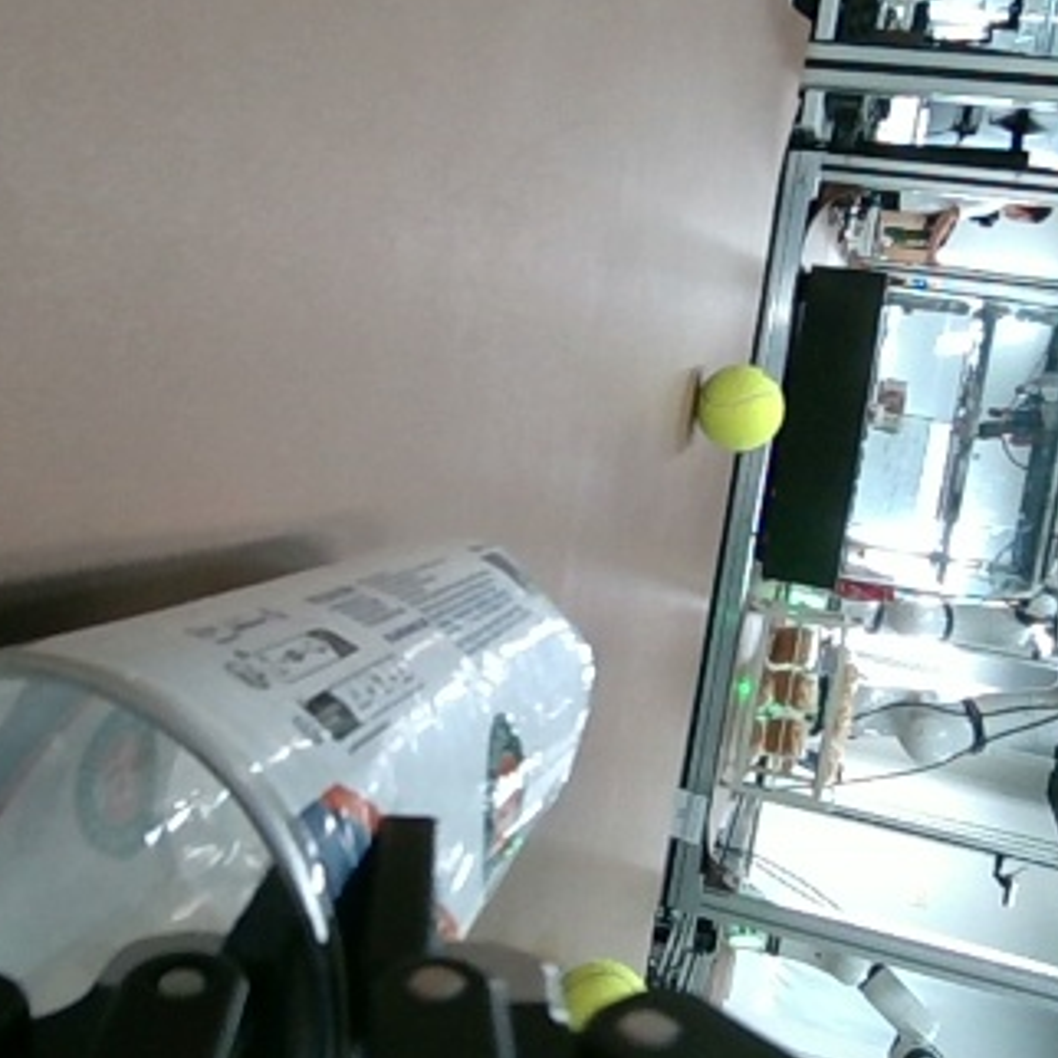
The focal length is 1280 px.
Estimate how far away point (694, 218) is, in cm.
84.0
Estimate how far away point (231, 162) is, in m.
0.246
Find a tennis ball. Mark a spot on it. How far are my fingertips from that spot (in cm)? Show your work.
Where the fingertips would meet: at (354, 935), depth: about 16.4 cm
Tennis ball: at (740, 409), depth: about 98.4 cm
Forward = object depth - fingertip depth = 98.4 - 16.4 = 82.0 cm
Right of the fingertips: about 24.7 cm
Down from the fingertips: about -9.7 cm
Distance = sqrt(forward^2 + right^2 + down^2) = sqrt(82.0^2 + 24.7^2 + (-9.7)^2) = 86.2 cm
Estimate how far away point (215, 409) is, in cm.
25.7
